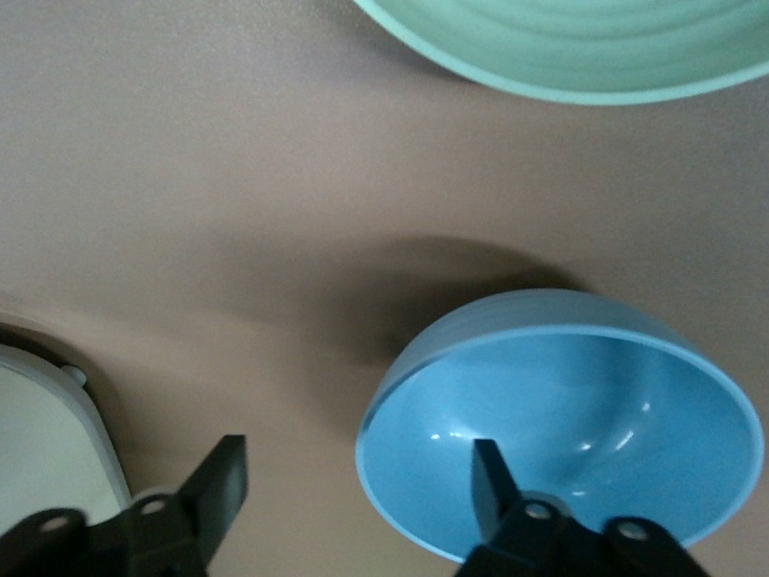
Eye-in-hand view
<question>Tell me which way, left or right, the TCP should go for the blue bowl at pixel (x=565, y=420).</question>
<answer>right</answer>
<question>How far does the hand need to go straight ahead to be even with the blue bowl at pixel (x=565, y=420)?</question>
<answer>about 1.8 in</answer>
